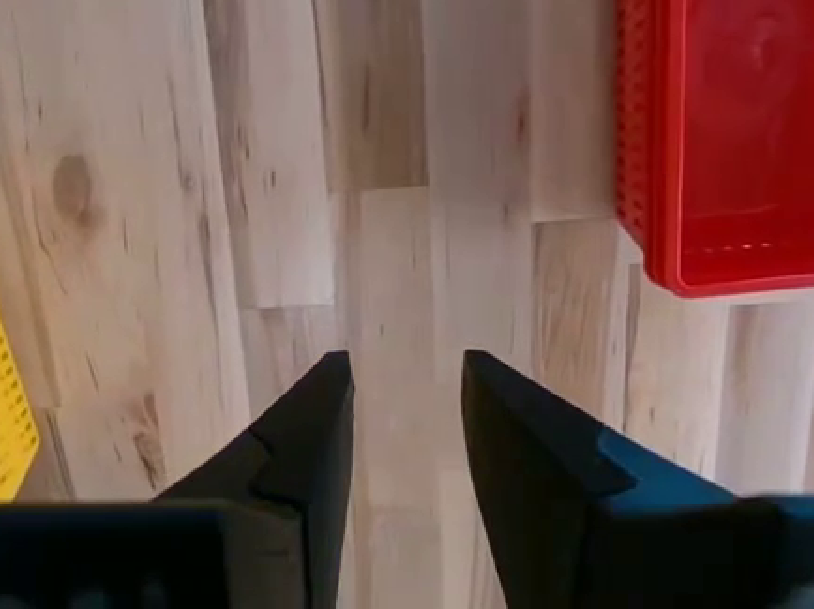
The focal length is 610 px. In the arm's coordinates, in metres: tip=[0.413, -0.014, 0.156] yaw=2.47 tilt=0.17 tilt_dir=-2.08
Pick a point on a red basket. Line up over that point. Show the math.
Red basket: pixel (783, 27)
Going straight down, the gripper lands at: (388, 245)
Offset right in the picture: about 0.158 m
Offset up in the picture: about 0.091 m
Picture right, in the arm's axes = (cos(yaw), sin(yaw)) = (cos(2.47), sin(2.47)) = (-0.783, 0.622)
Picture up, in the arm's axes = (-sin(yaw), cos(yaw)) = (-0.622, -0.783)
Move = offset right * picture right + offset up * picture up = 0.158 * (-0.783, 0.622) + 0.091 * (-0.622, -0.783) = (-0.180, 0.027) m
Goal = tip + move = (0.413, -0.014) + (-0.180, 0.027) = (0.233, 0.013) m
Distance to move = sqrt((-0.180)^2 + 0.027^2) = 0.182 m
Lined up already (within 0.02 m)? 0.182 >= 0.02, so no
